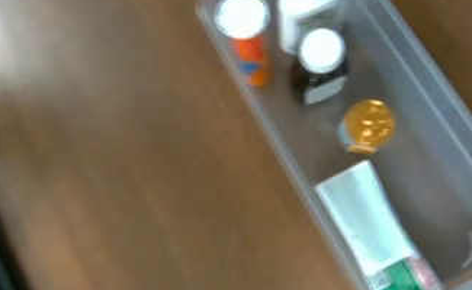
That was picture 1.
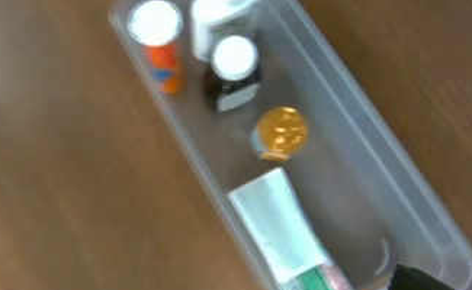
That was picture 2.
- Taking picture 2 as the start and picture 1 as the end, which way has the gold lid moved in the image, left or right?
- right
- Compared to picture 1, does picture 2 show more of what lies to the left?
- no
